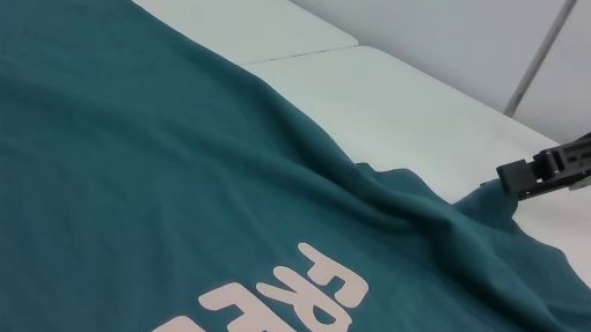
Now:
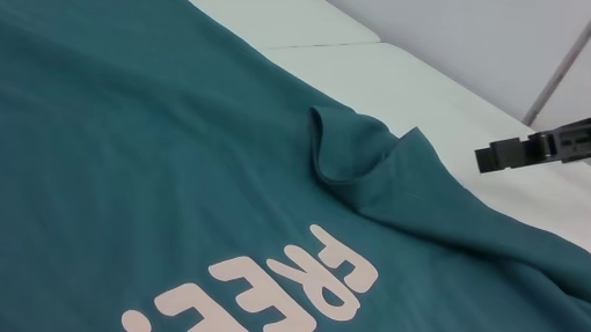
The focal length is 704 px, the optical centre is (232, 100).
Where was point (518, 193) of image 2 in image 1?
hidden
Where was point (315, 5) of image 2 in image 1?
[292, 14]
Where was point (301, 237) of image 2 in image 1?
[290, 257]
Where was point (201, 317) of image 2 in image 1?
out of view
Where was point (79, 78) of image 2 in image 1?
[59, 115]
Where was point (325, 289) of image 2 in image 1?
[316, 308]
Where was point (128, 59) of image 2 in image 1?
[107, 91]
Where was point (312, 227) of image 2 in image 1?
[300, 245]
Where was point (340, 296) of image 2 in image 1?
[331, 313]
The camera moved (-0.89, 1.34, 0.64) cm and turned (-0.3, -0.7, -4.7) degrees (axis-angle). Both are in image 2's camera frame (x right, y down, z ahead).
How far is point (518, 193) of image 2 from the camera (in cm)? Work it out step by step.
In image 1: hidden, so can't triangulate
Estimated depth ≈ 60.6 cm
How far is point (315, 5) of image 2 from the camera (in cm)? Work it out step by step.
In image 1: (292, 14)
Lens distortion: small
Without the rotation = (292, 14) rotated by (0.3, 0.7, 4.7) degrees = (308, 16)
Disparity in y = 16 - 5 = 11 px
Pixels from centre = 16 - 100 = -84 px
Depth = (focal length · move down - pixels from centre · move ahead) / disparity = (704 · 1.34 - (-84) · 0.64) / 11 = (943.36 - (-53.76)) / 11 = 997.12 / 11 = 90.6 cm
